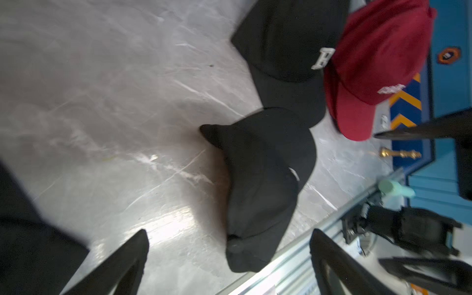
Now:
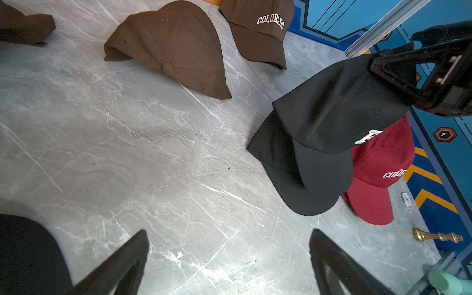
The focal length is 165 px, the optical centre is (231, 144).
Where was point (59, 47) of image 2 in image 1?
out of view
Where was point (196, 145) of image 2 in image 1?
[166, 25]
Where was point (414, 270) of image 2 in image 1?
[370, 179]
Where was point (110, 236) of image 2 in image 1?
[57, 132]
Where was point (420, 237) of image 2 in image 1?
[384, 153]
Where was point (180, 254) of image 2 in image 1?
[154, 156]
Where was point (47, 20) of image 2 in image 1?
out of view
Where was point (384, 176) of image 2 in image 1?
[379, 91]
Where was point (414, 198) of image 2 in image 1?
[391, 121]
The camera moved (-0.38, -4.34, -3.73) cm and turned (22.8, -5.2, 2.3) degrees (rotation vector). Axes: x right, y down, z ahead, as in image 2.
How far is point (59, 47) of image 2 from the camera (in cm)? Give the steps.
Match in image 1: out of view, so can't triangulate
Depth by eye: about 24.1 cm
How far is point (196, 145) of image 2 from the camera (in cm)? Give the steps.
Match in image 1: (166, 25)
Lens distortion: small, but non-square pixels can throw off triangulation
Depth by eye: about 27.8 cm
